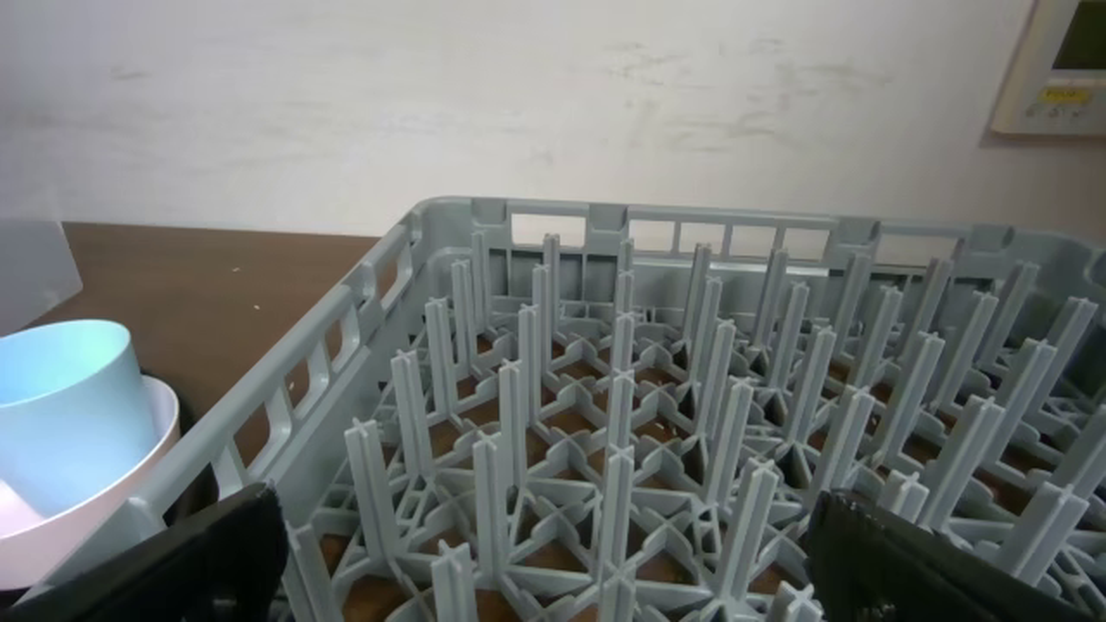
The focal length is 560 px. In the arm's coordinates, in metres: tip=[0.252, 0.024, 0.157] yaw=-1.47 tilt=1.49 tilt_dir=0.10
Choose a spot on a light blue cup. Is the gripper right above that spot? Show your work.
Light blue cup: at (78, 434)
Where the gripper would land: below the image
Gap right in the image ≈ -0.221 m
Gap up in the image ≈ 0.133 m
Image right, in the arm's axes = (cos(yaw), sin(yaw)) = (cos(-1.47), sin(-1.47)) = (0.101, -0.995)
Image up, in the arm's axes = (-sin(yaw), cos(yaw)) = (0.995, 0.101)
Move = gap right * image right + gap up * image up = -0.221 * (0.101, -0.995) + 0.133 * (0.995, 0.101) = (0.110, 0.233) m
New position = tip + move = (0.252, 0.024) + (0.110, 0.233) = (0.362, 0.257) m
Length of the move = sqrt(0.110^2 + 0.233^2) = 0.258 m
Lined up (within 0.02 m)? 0.258 >= 0.02, so no
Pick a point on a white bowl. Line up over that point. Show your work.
White bowl: at (40, 541)
Where the gripper would land: below the image
Gap right in the image ≈ -0.218 m
Gap up in the image ≈ 0.093 m
Image right, in the arm's axes = (cos(yaw), sin(yaw)) = (cos(-1.47), sin(-1.47)) = (0.101, -0.995)
Image up, in the arm's axes = (-sin(yaw), cos(yaw)) = (0.995, 0.101)
Move = gap right * image right + gap up * image up = -0.218 * (0.101, -0.995) + 0.093 * (0.995, 0.101) = (0.071, 0.226) m
New position = tip + move = (0.252, 0.024) + (0.071, 0.226) = (0.323, 0.250) m
Length of the move = sqrt(0.071^2 + 0.226^2) = 0.237 m
Lined up before moving (within 0.02 m)? 0.237 >= 0.02, so no
